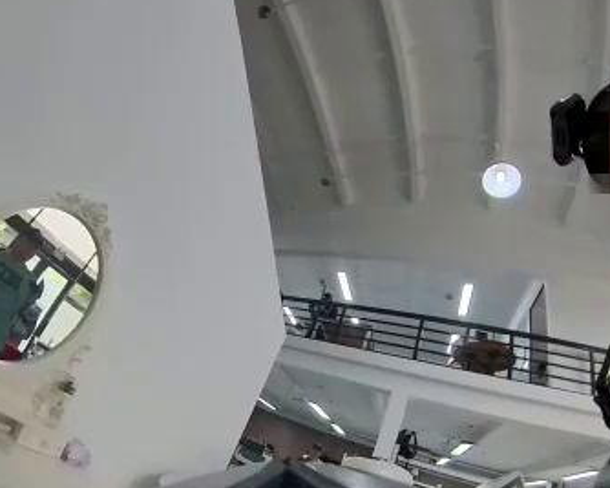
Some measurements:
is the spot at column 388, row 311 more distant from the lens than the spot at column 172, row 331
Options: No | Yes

Yes

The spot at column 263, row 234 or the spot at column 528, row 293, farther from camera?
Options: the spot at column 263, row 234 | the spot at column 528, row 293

the spot at column 528, row 293

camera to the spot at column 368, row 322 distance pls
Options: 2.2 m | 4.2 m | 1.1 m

4.2 m

